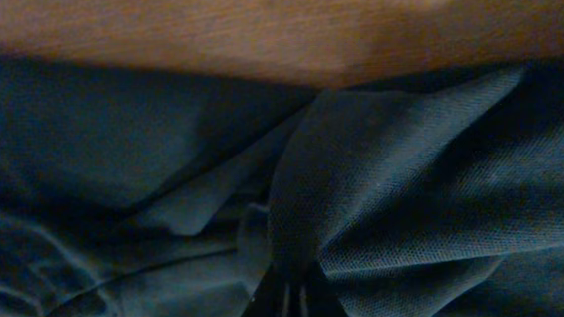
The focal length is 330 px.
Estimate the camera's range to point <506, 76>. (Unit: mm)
approx. 114 mm
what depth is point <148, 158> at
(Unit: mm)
approx. 170 mm
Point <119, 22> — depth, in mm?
approx. 155 mm
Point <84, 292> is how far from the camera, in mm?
approx. 178 mm
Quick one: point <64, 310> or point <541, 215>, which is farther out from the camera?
point <64, 310>
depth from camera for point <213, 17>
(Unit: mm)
approx. 143 mm
